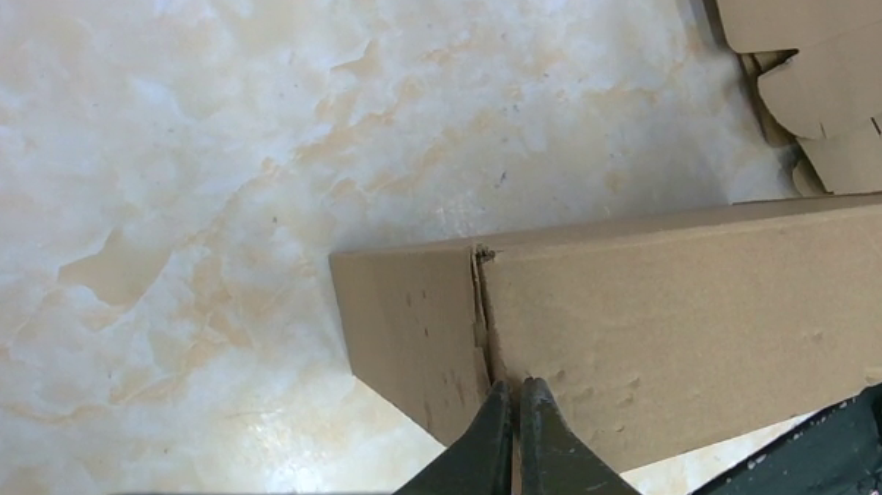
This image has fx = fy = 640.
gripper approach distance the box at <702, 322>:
29 mm.
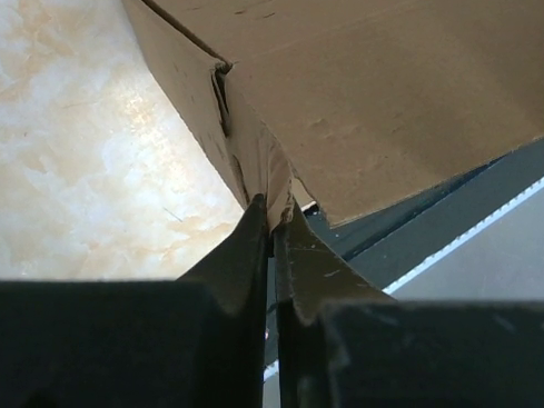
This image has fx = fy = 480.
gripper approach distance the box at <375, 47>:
41 mm.
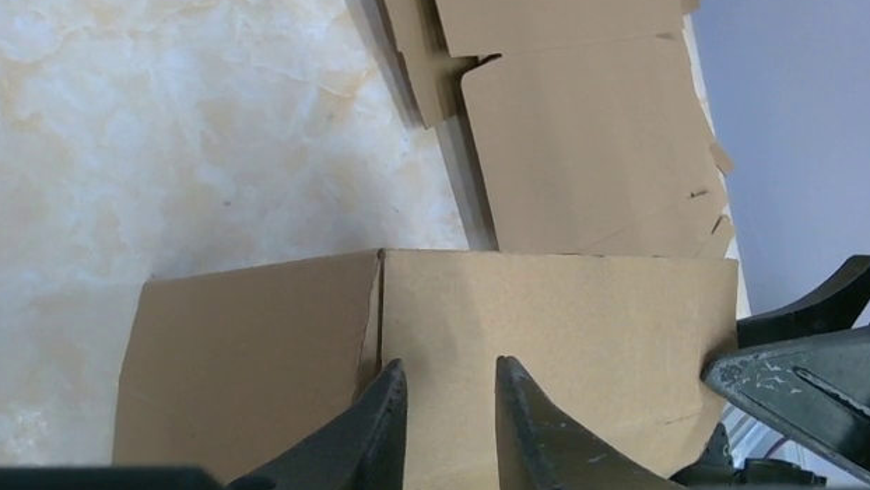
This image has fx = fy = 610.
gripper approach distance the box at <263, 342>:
36 mm.
